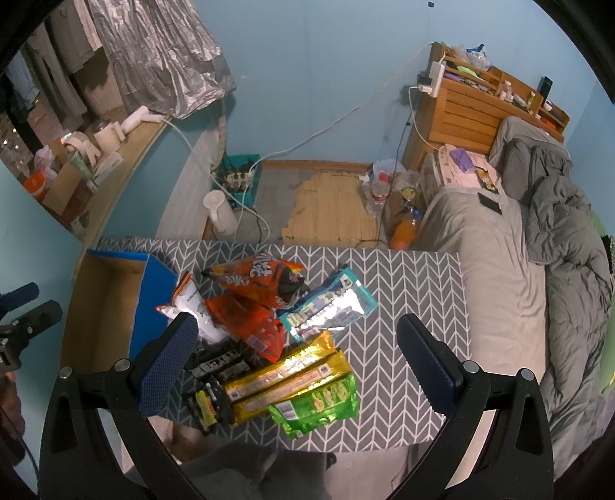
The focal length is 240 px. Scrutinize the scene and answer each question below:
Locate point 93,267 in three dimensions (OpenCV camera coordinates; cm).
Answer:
(-47.9, 4.3, 40.5)

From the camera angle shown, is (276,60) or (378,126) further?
(378,126)

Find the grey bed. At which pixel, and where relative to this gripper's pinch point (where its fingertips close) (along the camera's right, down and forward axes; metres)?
(500,277), offset (0.762, 0.070, 0.520)

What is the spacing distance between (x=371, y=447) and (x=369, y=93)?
1387mm

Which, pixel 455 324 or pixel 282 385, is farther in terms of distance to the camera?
pixel 455 324

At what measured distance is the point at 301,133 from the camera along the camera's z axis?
1.298m

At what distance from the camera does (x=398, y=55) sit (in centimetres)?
78.1

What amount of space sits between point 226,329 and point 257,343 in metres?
0.054

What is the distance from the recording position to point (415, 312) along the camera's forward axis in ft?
1.328

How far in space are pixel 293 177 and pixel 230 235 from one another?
21.99 inches

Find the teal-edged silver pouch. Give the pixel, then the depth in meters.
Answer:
(326, 307), 0.397 meters

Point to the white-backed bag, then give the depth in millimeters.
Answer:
[192,304], 328 millimeters

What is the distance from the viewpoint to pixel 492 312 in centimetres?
59.2

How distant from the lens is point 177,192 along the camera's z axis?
100.5 centimetres

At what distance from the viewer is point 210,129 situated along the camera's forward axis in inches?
48.45

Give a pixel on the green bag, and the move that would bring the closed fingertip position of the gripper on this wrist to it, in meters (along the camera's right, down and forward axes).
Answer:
(318, 404), offset (0.031, 0.199, 0.176)

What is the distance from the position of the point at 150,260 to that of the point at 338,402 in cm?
39.2

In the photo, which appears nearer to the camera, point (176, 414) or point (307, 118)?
point (176, 414)

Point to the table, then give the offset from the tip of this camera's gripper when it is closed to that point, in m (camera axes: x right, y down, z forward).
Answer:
(403, 277), offset (0.209, 0.020, 0.310)

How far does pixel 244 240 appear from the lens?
1315 mm

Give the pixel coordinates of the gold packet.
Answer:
(284, 372)

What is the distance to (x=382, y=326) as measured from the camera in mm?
399

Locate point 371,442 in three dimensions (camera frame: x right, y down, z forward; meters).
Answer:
(0.129, 0.336, 0.297)
